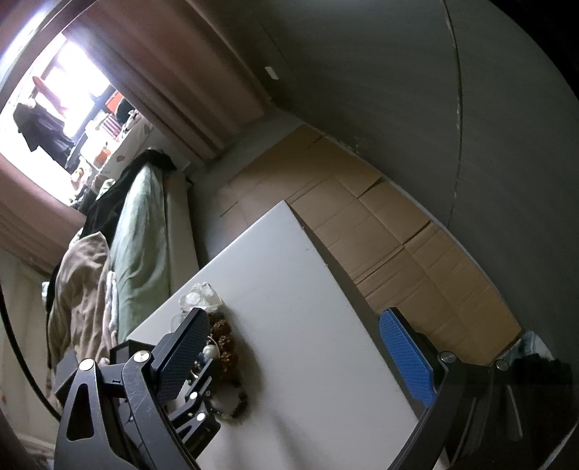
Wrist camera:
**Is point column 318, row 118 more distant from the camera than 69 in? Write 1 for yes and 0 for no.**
0

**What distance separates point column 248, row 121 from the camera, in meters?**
1.333

